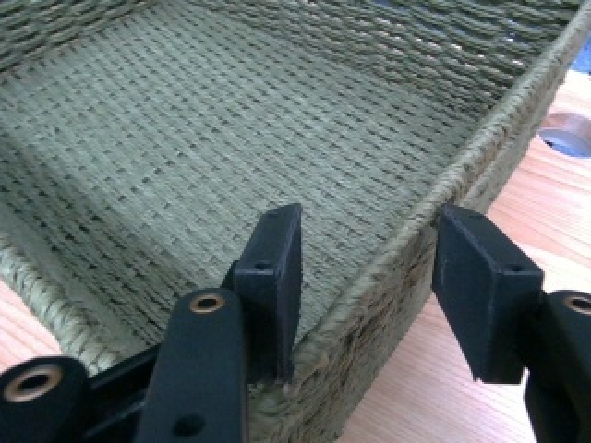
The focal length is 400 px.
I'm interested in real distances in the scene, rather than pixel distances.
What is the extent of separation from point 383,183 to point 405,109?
7.3 centimetres

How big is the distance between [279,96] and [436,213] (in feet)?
0.759

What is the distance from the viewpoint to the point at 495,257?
7.3 centimetres

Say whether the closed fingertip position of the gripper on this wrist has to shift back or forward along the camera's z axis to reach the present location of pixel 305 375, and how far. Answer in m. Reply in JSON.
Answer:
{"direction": "back", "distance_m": 0.035}

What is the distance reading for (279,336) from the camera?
0.247 ft

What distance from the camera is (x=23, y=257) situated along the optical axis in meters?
0.099

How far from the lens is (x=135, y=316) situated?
21.0 centimetres

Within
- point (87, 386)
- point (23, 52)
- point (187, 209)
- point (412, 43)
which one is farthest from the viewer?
point (23, 52)

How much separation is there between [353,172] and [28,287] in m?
0.197

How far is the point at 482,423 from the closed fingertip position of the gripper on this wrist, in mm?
122

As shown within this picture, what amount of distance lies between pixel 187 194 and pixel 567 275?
0.228 m

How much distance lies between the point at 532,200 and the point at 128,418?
0.251 metres

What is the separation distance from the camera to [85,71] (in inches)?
13.39

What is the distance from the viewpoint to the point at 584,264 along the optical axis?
210mm

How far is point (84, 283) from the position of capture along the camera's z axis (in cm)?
22.5

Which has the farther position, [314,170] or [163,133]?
[163,133]

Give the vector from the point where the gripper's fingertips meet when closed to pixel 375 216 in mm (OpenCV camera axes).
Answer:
(30, -9, 127)

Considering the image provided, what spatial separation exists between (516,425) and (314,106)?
0.772 ft

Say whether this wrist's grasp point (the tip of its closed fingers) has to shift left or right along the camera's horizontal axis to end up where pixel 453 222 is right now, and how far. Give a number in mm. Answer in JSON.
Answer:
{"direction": "right", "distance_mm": 18}

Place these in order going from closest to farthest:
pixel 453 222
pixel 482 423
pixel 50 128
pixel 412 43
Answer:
pixel 453 222, pixel 482 423, pixel 412 43, pixel 50 128

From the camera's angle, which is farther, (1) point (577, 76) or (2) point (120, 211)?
(1) point (577, 76)

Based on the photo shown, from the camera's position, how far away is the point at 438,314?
202 mm

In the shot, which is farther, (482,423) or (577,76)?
(577,76)

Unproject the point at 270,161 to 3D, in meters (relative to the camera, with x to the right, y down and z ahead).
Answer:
(-0.016, -0.040, 0.272)

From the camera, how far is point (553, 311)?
0.063 metres

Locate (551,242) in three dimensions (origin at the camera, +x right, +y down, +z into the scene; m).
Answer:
(0.149, 0.012, 0.220)

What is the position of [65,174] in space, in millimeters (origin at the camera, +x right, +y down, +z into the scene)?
(-150, -31, 276)
